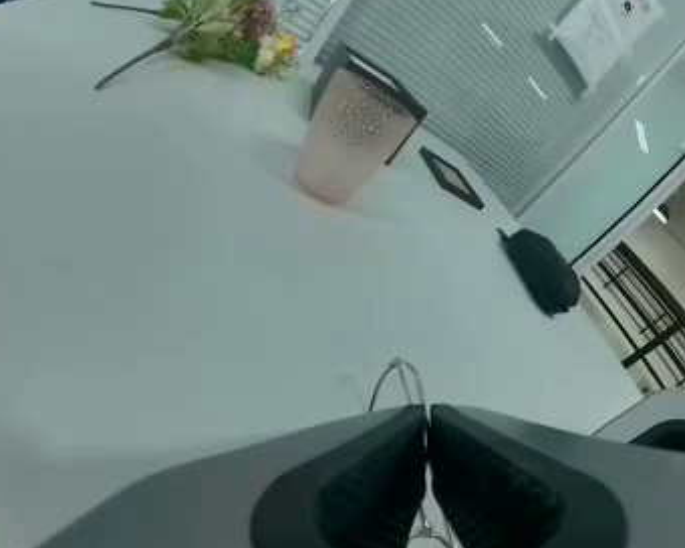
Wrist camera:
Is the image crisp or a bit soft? It's a bit soft, with fine detail smeared.
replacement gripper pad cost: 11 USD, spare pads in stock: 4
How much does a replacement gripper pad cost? 11 USD
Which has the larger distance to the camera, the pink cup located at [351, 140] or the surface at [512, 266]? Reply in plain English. Farther: the surface at [512, 266]
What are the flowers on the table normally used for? Decoration
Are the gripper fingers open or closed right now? The fingers are closed or nearly closed, with their tips together.
